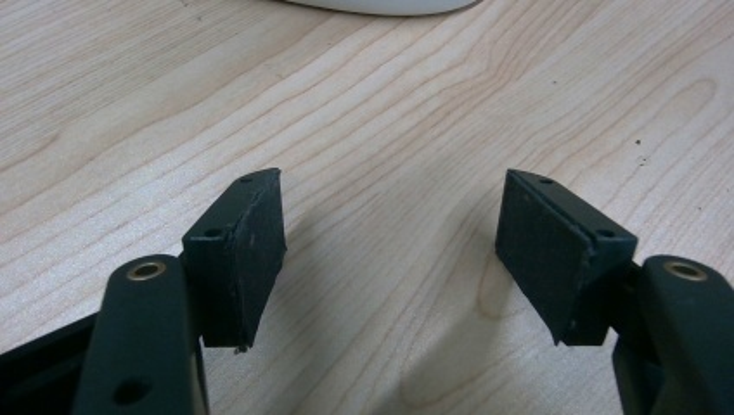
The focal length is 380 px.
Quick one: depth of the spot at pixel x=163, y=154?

Close to 0.121 meters.

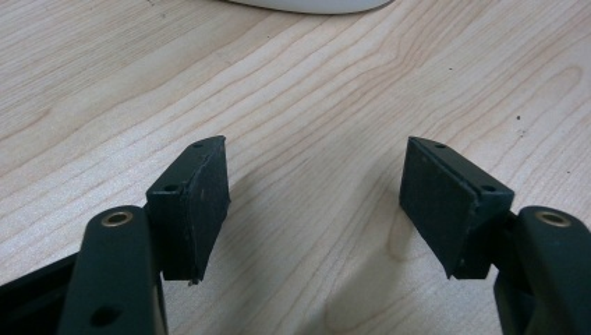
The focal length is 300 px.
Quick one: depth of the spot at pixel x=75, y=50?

Close to 0.138 meters.

